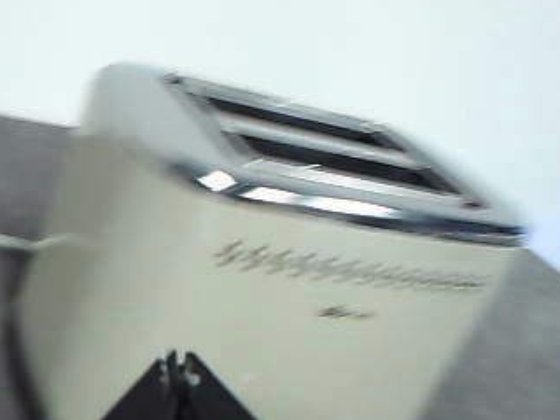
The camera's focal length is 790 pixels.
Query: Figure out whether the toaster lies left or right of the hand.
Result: Right
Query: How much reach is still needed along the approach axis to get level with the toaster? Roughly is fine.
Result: 9 inches
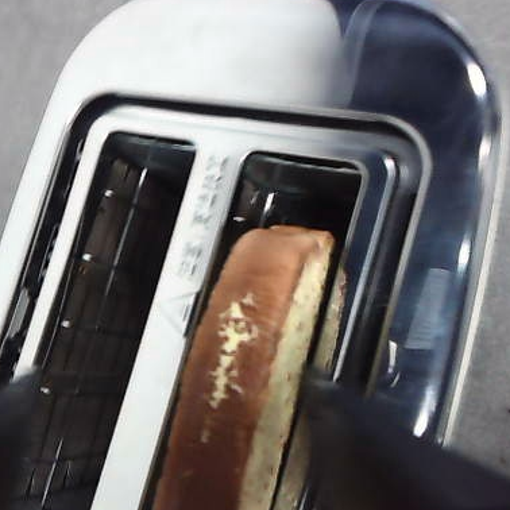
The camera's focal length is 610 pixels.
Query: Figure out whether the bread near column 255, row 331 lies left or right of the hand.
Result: Right
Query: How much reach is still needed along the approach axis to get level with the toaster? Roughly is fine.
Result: 3 inches
